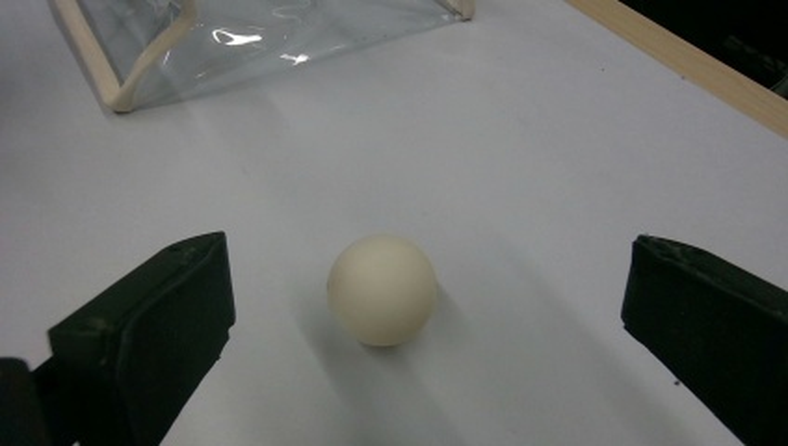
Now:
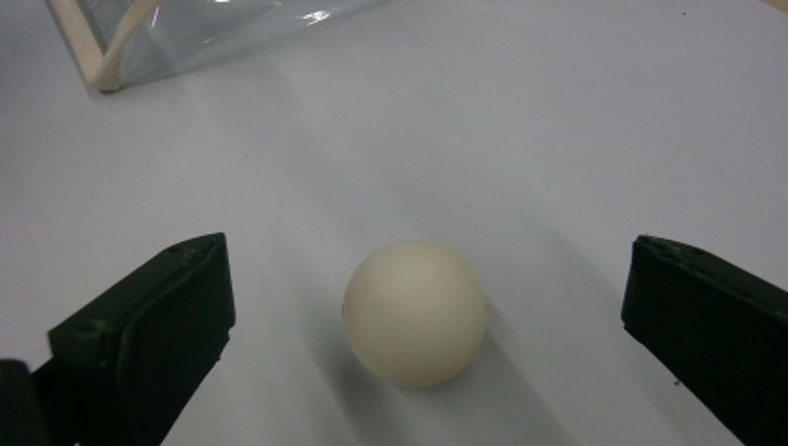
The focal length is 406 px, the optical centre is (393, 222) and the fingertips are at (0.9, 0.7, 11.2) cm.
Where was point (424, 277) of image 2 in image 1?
[392, 262]
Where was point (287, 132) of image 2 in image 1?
[278, 152]
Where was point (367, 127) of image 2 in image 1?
[344, 149]
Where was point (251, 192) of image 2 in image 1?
[247, 199]
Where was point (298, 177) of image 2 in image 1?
[287, 188]
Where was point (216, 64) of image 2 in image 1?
[217, 93]
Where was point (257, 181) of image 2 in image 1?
[252, 190]
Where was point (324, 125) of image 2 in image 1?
[309, 147]
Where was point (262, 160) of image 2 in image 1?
[257, 174]
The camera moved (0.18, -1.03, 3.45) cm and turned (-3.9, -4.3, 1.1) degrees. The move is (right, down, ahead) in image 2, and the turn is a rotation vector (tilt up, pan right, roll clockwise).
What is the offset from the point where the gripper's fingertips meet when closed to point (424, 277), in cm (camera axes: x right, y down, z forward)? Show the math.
In image 1: (392, 262)
Lens distortion: small
Corrected for the turn = (392, 262) rotated by (3.9, 4.3, -1.1) degrees = (423, 234)
Parallax in y = 234 - 277 = -43 px
Pixels from centre = 234 - 222 = 12 px
Depth = (focal length × move down - pixels from centre × move ahead) / parallax = (406 × (-1.03) - 12 × 3.45) / (-43) = (-418.18 - 41.4) / (-43) = -459.58 / (-43) = 10.7 cm
Right of the camera = (x - centre x) × depth / focal length = (424 - 393) × 10.7 / 406 = 0.8 cm
Down from the camera = (y - centre y) × depth / focal length = (277 - 222) × 10.7 / 406 = 1.4 cm
From the fingertips = (right, down, depth) - fingertips = (0.8, 1.4, 10.7) - (0.9, 0.7, 11.2) = (-0.1, 0.7, -0.5) cm
If I closed now, would that point be between the fingertips? yes
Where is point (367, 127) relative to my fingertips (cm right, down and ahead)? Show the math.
In image 1: (344, 149)
Lens distortion: small
Corrected for the turn = (344, 149) rotated by (3.9, 4.3, -1.1) degrees = (373, 121)
Parallax in x = 373 - 367 = 6 px, too small to triangulate
Depth by eye ≈ 17.5 cm
Right of the camera = (x - centre x) × depth / focal length = (367 - 393) × 17.5 / 406 = -1.1 cm
Down from the camera = (y - centre y) × depth / focal length = (127 - 222) × 17.5 / 406 = -4.1 cm
From the fingertips = (right, down, depth) - fingertips = (-1.1, -4.1, 17.5) - (0.9, 0.7, 11.2) = (-2.0, -4.8, 6.3) cm
If I closed now, would that point be between the fingertips? no
